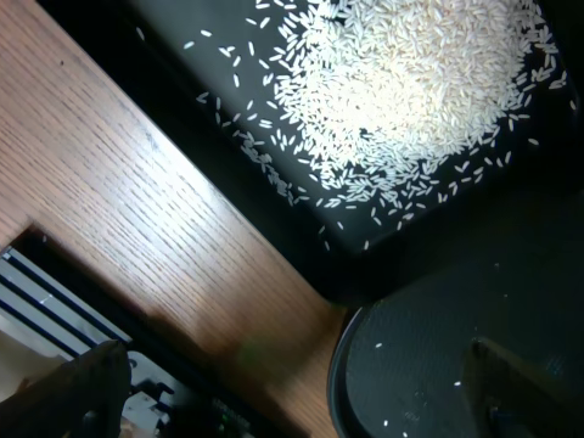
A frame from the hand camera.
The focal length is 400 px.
Give me the range from the camera to the shallow black tray @ [167, 61]. -> 21.3 cm
Give me the range from the camera to the spot at [546, 65]. -> 20.7 cm
Give me the range from the camera to the spot at [72, 331]. -> 28.7 cm
Give me the range from the camera to the spot at [340, 190]. -> 24.7 cm
Give me the range from the camera to the spot at [274, 406]. -> 35.5 cm
Give me the range from the camera to the spot at [321, 309]. -> 29.7 cm
Would the spot at [100, 290] be farther from the viewpoint than the spot at [572, 228]? (Y/N) -> Y
